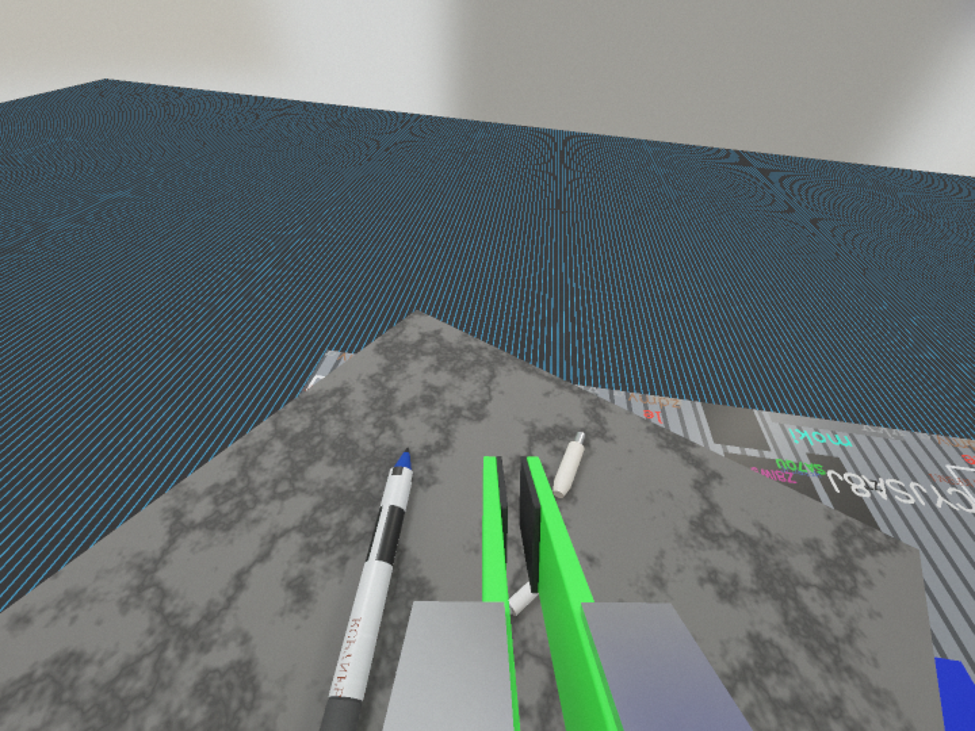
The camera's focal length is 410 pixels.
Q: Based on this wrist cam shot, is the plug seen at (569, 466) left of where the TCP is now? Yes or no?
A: no
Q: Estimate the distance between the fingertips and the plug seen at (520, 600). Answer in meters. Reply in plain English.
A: From the fingertips, the distance to the plug seen at (520, 600) comes to 0.079 m.
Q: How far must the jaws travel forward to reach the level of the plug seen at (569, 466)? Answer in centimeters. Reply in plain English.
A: The plug seen at (569, 466) lies ahead of the gripper tips, along the gripper axis, by 9.1 cm.
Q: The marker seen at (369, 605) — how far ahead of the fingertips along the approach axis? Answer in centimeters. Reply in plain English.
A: Ignoring sideways offset, the marker seen at (369, 605) is ahead of the fingertips along the approach axis by 2.7 cm.
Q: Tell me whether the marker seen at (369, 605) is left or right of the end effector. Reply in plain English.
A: To line up with the marker seen at (369, 605), the gripper must shift left.
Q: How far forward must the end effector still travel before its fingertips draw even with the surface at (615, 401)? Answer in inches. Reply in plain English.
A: Ignoring sideways offset, the surface at (615, 401) is ahead of the fingertips along the approach axis by 5.8 in.
